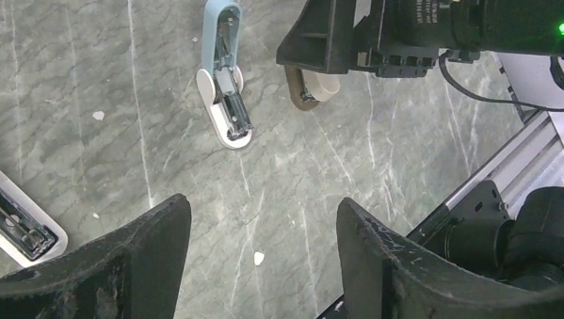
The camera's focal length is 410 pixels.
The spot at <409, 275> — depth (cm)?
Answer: 7.8 cm
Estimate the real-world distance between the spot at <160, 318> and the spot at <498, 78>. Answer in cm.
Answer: 55.4 cm
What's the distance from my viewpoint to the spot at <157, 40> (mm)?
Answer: 309 mm
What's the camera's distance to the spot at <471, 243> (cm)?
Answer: 38.7 cm
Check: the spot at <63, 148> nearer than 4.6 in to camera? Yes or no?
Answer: no
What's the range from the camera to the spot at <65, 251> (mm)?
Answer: 258 mm
